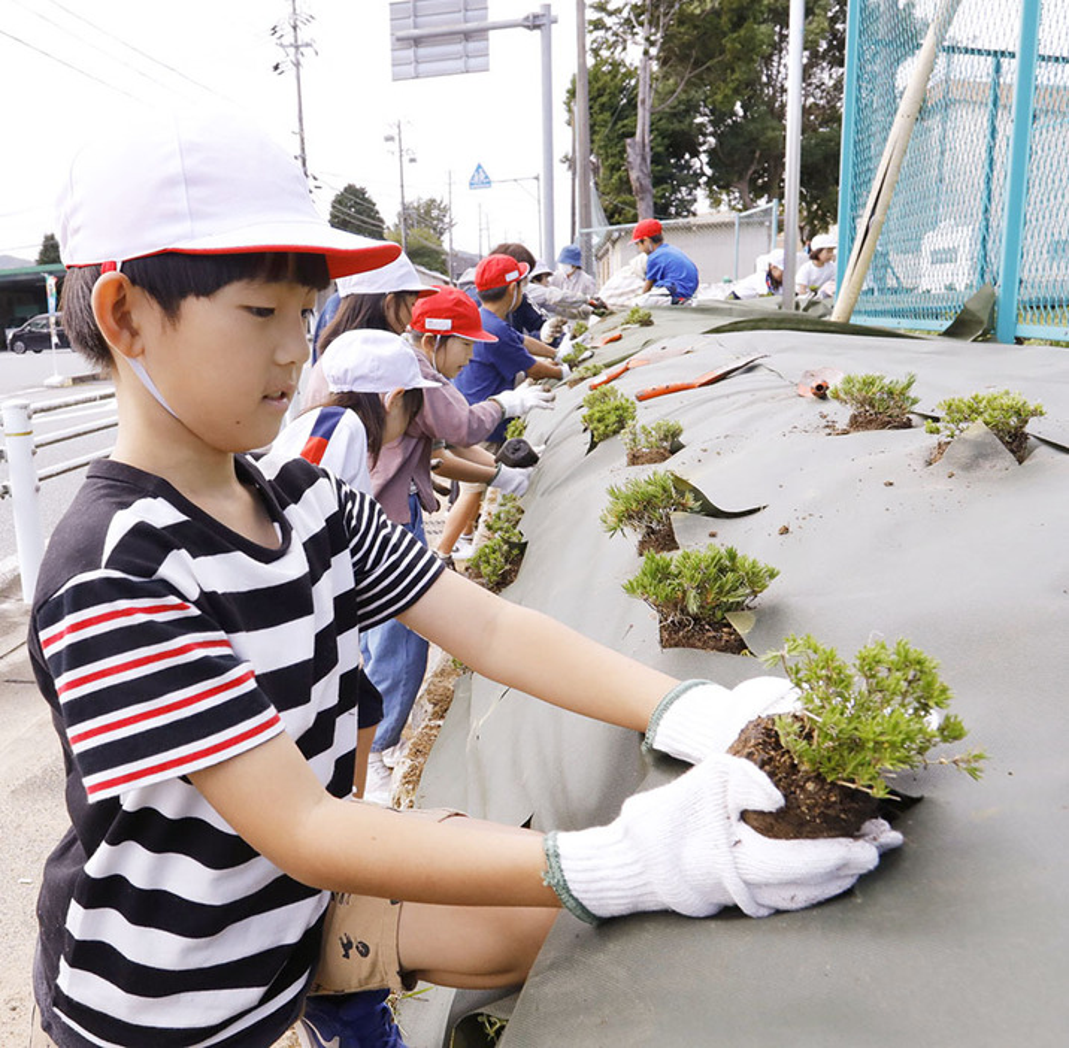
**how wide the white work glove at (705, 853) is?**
10.0 cm.

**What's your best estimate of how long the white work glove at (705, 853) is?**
23.1 cm.

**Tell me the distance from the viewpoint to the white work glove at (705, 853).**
91.6 cm.

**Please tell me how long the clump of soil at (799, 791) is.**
9.7 cm.

